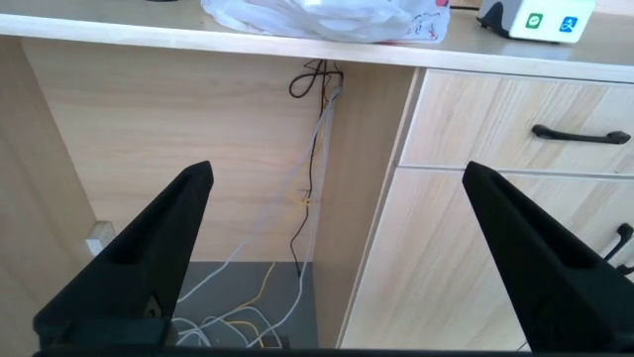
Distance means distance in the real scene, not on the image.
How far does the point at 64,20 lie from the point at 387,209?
42.9 centimetres

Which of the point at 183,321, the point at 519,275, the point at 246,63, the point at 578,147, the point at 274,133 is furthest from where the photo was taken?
the point at 183,321

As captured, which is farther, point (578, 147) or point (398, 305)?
point (398, 305)

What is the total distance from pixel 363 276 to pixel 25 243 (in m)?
0.82

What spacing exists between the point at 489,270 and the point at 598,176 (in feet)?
0.77

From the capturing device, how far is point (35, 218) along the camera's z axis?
32.04 inches

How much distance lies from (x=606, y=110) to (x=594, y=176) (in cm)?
12.2

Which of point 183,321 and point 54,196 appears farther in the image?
point 183,321

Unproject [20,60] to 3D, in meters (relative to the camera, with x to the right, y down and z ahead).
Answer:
(-0.650, -0.283, 0.725)

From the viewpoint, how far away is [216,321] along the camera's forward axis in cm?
105.1

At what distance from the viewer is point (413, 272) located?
0.59 m

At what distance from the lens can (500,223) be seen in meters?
0.11

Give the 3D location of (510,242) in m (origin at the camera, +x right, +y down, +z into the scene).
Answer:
(0.062, 0.017, 0.100)

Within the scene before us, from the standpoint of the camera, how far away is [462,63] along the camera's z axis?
1.120ft

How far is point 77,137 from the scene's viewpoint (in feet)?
2.86

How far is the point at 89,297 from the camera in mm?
69

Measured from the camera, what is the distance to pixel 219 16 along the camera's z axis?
1.059ft
